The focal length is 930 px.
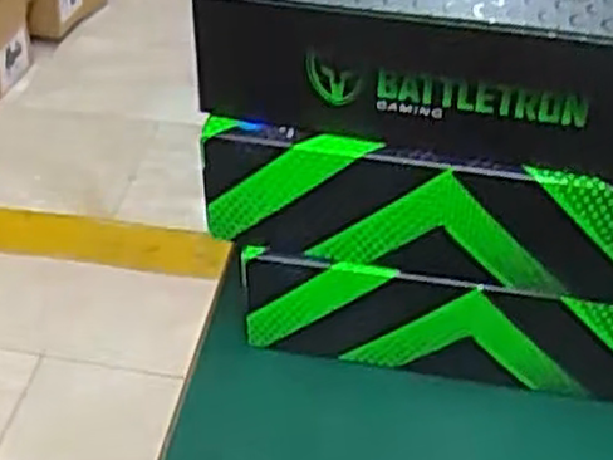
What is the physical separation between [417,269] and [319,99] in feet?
0.254

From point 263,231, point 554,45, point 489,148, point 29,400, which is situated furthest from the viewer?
point 29,400

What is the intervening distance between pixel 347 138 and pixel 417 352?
102mm

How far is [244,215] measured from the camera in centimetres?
36.0

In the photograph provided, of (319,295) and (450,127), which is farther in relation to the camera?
(319,295)

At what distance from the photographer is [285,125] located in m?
0.339

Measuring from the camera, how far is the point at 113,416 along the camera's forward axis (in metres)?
1.263

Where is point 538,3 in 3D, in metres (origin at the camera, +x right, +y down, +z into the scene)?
(0.074, -0.073, 0.301)

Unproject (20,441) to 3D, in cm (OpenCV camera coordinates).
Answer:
(-38.0, 28.1, 124.1)

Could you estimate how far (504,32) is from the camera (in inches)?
11.55

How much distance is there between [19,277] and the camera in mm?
1436

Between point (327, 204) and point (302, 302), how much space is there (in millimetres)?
50

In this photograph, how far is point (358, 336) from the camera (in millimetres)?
389

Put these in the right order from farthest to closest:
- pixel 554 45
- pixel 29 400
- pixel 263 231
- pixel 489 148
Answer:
pixel 29 400 → pixel 263 231 → pixel 489 148 → pixel 554 45

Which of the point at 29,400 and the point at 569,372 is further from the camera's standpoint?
the point at 29,400

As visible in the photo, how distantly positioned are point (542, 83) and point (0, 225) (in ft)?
4.423

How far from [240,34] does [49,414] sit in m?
1.049

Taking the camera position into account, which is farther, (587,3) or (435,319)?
(435,319)

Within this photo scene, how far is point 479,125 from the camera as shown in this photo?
12.57 inches

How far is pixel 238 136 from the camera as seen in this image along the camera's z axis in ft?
1.122

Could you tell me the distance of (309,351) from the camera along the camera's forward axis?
0.400 metres

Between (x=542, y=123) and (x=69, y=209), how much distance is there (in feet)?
4.361

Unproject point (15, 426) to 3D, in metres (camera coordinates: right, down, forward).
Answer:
(-0.391, 0.264, 1.252)
